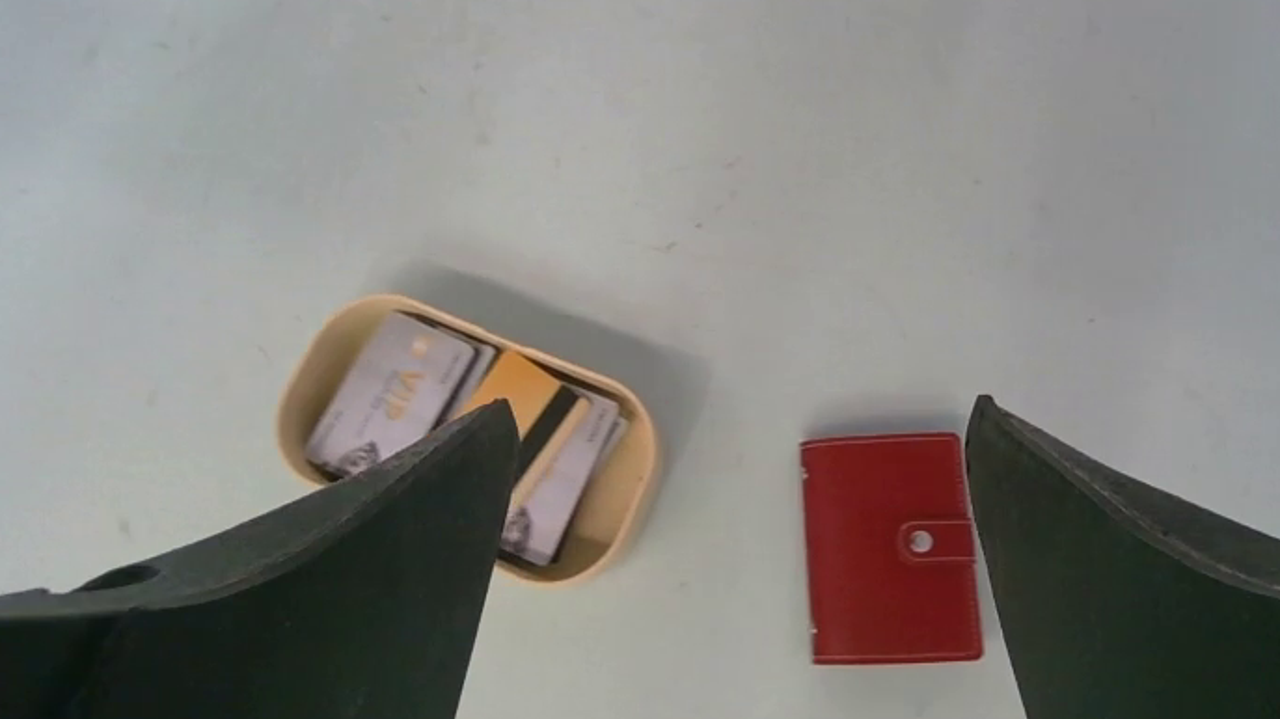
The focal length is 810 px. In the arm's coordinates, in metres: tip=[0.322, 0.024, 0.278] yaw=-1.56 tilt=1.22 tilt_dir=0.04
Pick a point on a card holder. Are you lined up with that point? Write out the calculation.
Card holder: pixel (893, 544)
Going straight down, the gripper lands at: (782, 536)
Offset right in the picture ~ 0.053 m
Offset up in the picture ~ -0.006 m
Picture right, in the arm's axes = (cos(yaw), sin(yaw)) = (cos(-1.56), sin(-1.56)) = (0.011, -1.000)
Picture up, in the arm's axes = (-sin(yaw), cos(yaw)) = (1.000, 0.011)
Move = offset right * picture right + offset up * picture up = 0.053 * (0.011, -1.000) + (-0.006) * (1.000, 0.011) = (-0.005, -0.053) m
Goal = tip + move = (0.322, 0.024) + (-0.005, -0.053) = (0.317, -0.029) m
Distance to move = sqrt((-0.005)**2 + (-0.053)**2) = 0.053 m
Lined up (within 0.02 m)? 0.053 >= 0.02, so no
